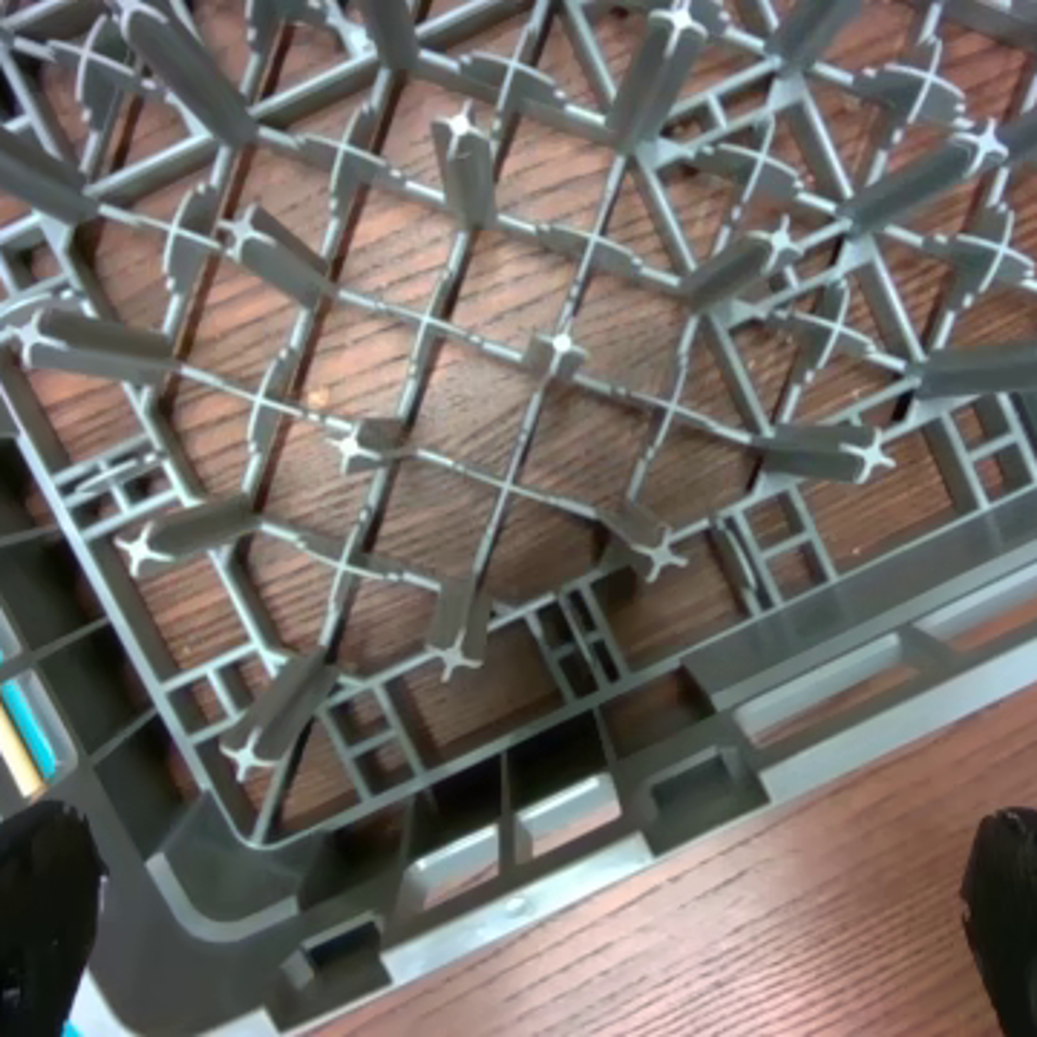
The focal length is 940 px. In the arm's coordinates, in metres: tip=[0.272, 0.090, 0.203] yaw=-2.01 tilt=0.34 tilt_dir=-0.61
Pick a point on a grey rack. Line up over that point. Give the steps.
Grey rack: pixel (280, 917)
Going straight down, the gripper lands at: (495, 562)
Offset right in the image: about -0.058 m
Offset up in the image: about -0.087 m
Image right, in the arm's axes = (cos(yaw), sin(yaw)) = (cos(-2.01), sin(-2.01)) = (-0.425, -0.905)
Image up, in the arm's axes = (-sin(yaw), cos(yaw)) = (0.905, -0.425)
Move = offset right * image right + offset up * image up = -0.058 * (-0.425, -0.905) + (-0.087) * (0.905, -0.425) = (-0.054, 0.089) m
New position = tip + move = (0.272, 0.090) + (-0.054, 0.089) = (0.218, 0.179) m
Length of the move = sqrt((-0.054)^2 + 0.089^2) = 0.104 m
Already lined up (within 0.02 m)? 0.104 >= 0.02, so no
